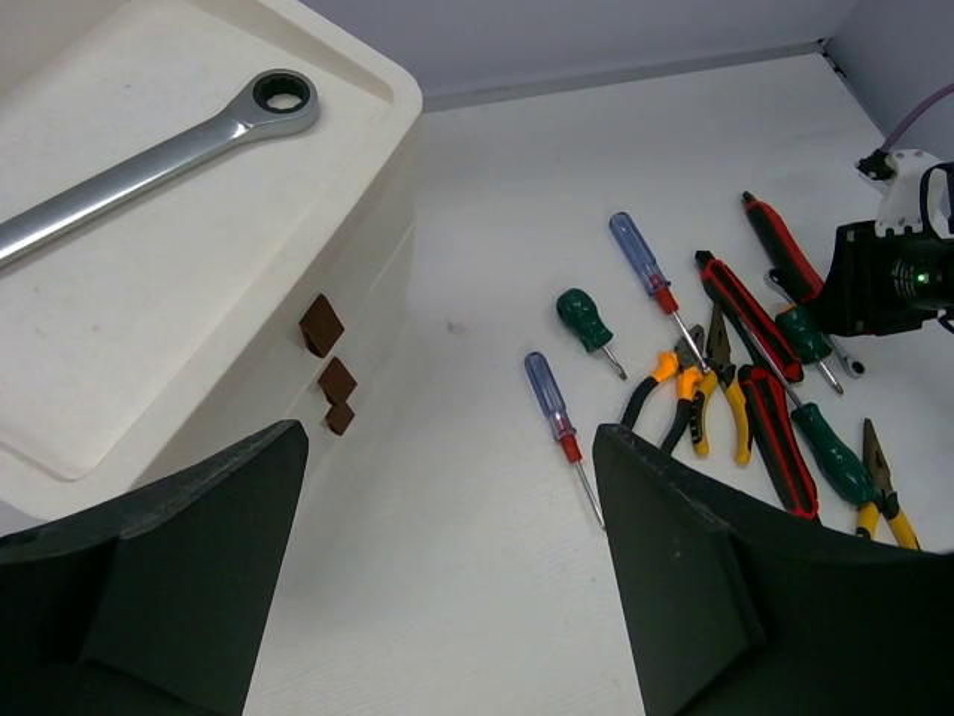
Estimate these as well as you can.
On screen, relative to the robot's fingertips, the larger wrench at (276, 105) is higher.
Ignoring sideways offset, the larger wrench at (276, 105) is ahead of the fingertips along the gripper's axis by 0.217 m.
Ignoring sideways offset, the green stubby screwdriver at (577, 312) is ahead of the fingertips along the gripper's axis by 0.292 m.
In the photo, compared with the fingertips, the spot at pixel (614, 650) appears lower.
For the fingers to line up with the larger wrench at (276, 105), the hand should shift 0.098 m left.
